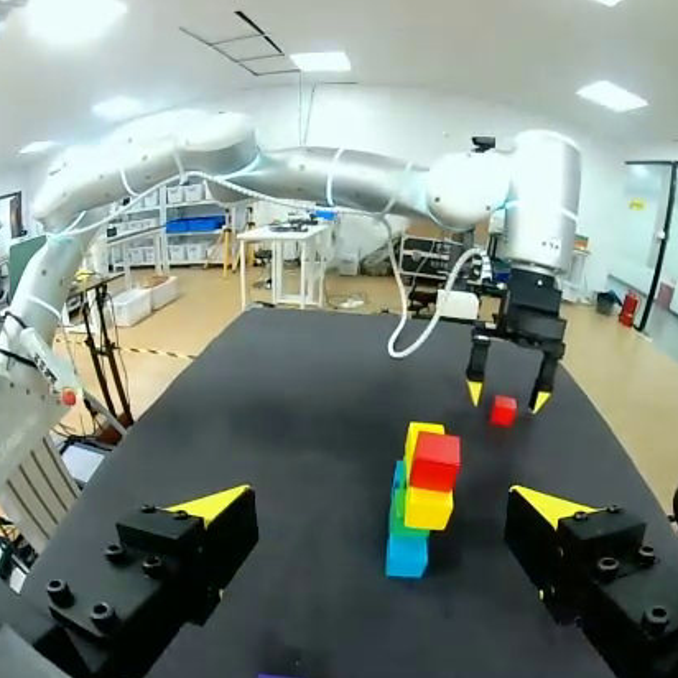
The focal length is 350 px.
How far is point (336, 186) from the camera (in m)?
0.37
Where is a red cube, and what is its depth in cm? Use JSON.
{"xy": [436, 456], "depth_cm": 22.1}
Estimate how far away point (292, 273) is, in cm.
360.5
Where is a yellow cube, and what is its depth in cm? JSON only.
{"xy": [428, 509], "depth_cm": 22.6}
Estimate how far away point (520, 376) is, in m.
0.59
